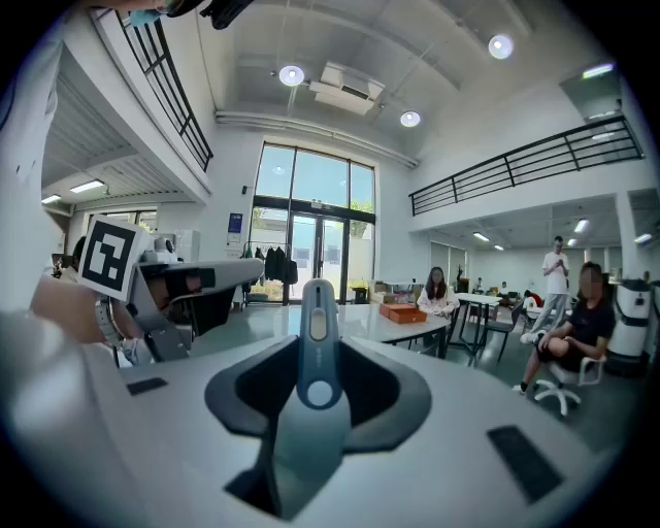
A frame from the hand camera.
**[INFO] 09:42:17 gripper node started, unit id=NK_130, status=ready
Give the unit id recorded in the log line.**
NK_130

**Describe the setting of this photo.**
It is a bright indoor space with white walls, a high ceiling and railed upper levels.

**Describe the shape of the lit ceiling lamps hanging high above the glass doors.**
The lamps are round.

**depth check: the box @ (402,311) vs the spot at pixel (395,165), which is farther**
spot at pixel (395,165)

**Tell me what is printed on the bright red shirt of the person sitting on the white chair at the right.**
The shirt isn't red; it's black.

